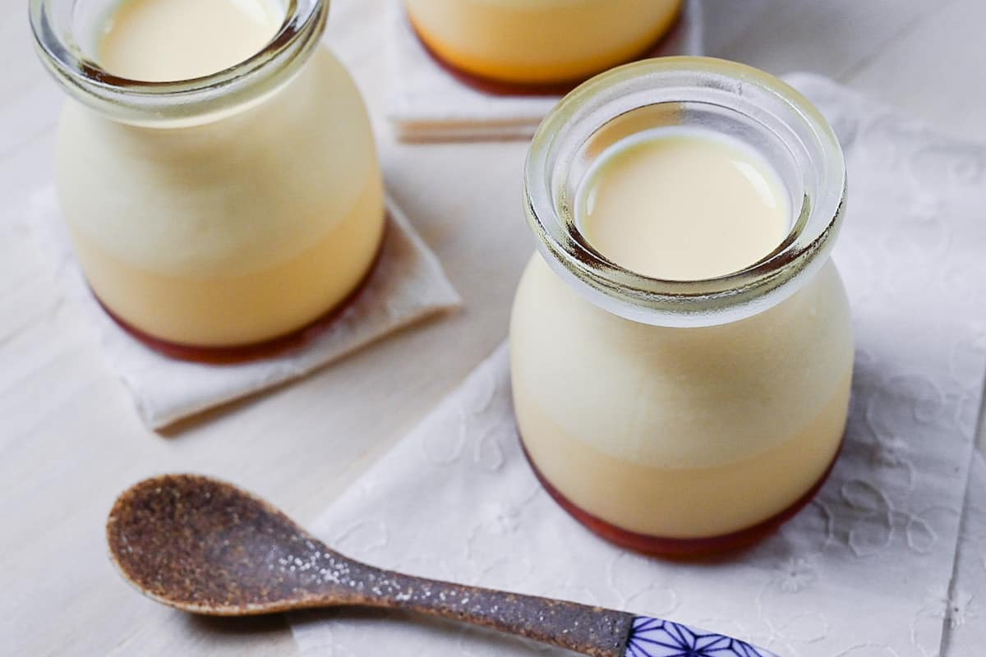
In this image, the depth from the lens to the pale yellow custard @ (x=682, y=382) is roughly 33 cm.
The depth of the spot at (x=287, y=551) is 37 cm.
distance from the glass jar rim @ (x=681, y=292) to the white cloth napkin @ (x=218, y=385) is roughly 13 cm
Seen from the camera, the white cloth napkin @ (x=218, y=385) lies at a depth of 40 cm.
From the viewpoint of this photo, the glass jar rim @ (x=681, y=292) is 31 cm away.
